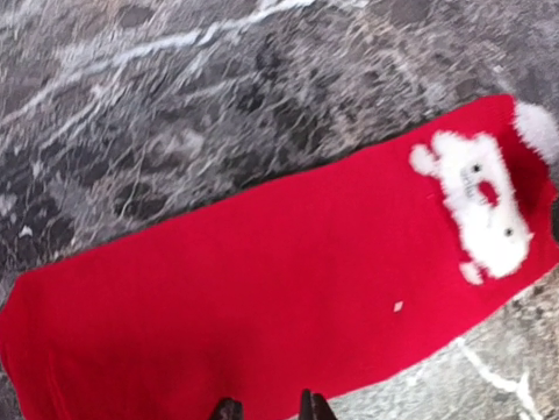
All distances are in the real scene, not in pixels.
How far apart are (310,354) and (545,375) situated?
11.2 cm

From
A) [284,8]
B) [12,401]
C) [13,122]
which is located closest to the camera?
[12,401]

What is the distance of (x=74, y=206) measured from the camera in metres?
0.136

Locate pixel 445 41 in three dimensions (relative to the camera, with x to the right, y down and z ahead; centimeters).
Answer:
(7.9, -7.9, 16.7)

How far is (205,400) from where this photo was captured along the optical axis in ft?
0.407

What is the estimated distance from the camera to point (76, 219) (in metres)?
0.135

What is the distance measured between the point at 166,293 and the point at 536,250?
14.6 cm

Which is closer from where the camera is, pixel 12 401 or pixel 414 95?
pixel 12 401

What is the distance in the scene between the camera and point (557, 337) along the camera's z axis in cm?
14.5

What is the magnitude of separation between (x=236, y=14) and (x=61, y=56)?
0.079m

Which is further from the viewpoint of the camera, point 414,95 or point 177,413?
point 414,95

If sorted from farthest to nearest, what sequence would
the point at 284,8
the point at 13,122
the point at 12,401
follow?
1. the point at 284,8
2. the point at 13,122
3. the point at 12,401

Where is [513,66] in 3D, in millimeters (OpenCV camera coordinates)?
(118, -71, 169)

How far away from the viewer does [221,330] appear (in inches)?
5.02

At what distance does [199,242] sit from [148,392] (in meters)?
0.056

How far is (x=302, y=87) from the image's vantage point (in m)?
0.153

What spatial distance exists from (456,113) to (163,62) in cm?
12.3

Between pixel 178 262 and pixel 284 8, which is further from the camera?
pixel 284 8

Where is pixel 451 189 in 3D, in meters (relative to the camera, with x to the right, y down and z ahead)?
(0.066, -0.008, 0.144)

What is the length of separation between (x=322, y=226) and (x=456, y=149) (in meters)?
0.064

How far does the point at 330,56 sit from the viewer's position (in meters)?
0.158

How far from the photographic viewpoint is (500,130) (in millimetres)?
150

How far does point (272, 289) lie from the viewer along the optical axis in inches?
5.14
